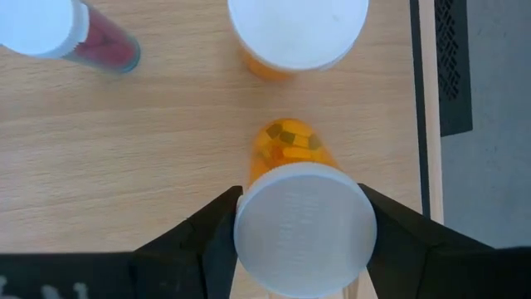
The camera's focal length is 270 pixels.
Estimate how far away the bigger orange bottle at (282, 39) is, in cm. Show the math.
Actual span ~ 3.7 cm
Endpoints: (239, 39), (355, 39)
Span in pixels = 355 - 239 = 116 px
Depth = focal length * actual span / span in pixels = 270 * 3.7 / 116 = 8.6 cm
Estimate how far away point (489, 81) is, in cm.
90.1
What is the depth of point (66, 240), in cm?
14.7
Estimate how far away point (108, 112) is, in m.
0.140
